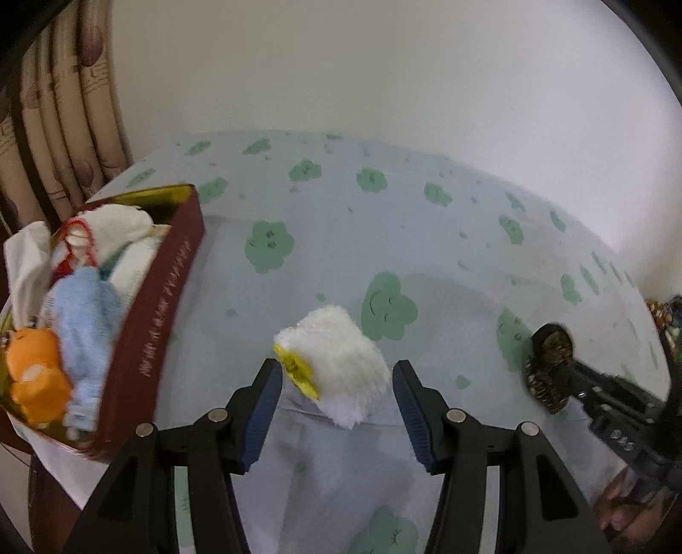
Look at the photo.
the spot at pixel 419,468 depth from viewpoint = 5.1 inches
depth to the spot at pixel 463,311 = 8.3 inches
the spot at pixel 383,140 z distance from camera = 17.1 inches
